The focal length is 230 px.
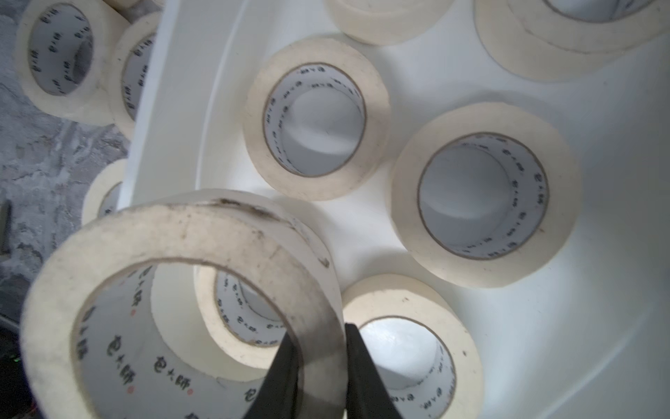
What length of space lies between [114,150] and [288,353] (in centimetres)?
29.1

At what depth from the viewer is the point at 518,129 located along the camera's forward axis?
0.156 metres

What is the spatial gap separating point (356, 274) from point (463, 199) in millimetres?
108

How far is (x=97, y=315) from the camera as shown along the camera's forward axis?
0.087 m

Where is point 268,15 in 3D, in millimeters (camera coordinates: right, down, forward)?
(-49, -159, 210)

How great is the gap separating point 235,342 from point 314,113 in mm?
199

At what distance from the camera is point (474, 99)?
194mm

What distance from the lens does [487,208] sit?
193 mm

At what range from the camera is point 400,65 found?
0.666 feet

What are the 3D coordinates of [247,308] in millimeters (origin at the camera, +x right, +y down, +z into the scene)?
(-74, 94, 228)

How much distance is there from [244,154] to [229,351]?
16.2cm

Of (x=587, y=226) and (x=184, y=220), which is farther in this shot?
(x=587, y=226)

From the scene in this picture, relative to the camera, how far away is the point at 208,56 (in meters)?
0.172

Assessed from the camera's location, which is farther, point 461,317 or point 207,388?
point 461,317

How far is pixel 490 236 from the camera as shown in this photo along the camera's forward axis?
190mm

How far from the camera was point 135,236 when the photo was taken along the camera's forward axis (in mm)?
71

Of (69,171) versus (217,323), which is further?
(69,171)

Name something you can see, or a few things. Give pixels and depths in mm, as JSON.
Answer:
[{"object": "roll", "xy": [182, 250], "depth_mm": 72}]
